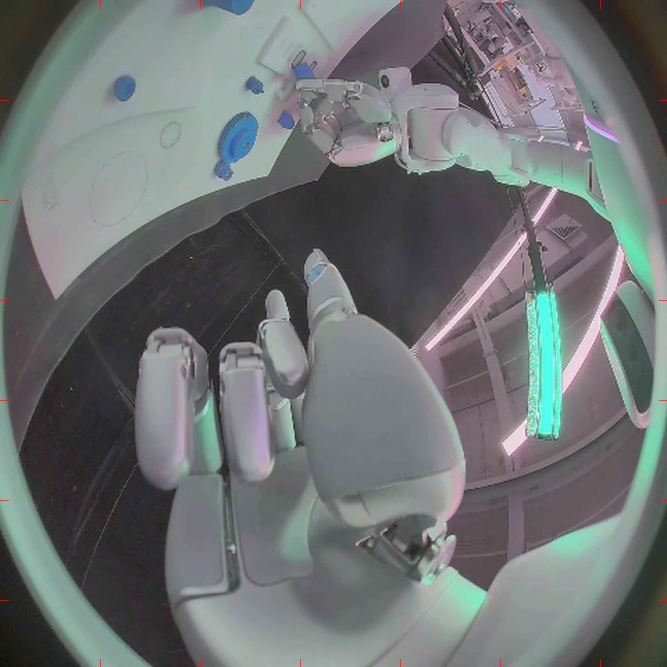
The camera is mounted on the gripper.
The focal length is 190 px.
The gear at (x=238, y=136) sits 16.9 centimeters from the camera.
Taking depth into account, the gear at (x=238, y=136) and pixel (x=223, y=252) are 66.5 centimeters apart.
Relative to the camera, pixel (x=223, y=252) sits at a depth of 72.6 centimeters.
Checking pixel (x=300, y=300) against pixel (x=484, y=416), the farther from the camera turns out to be pixel (x=484, y=416).
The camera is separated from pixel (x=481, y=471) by 165.2 centimeters.
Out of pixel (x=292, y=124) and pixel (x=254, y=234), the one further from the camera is pixel (x=254, y=234).
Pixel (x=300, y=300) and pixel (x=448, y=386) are 269.8 centimeters apart.
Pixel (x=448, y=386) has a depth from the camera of 254.3 centimeters.
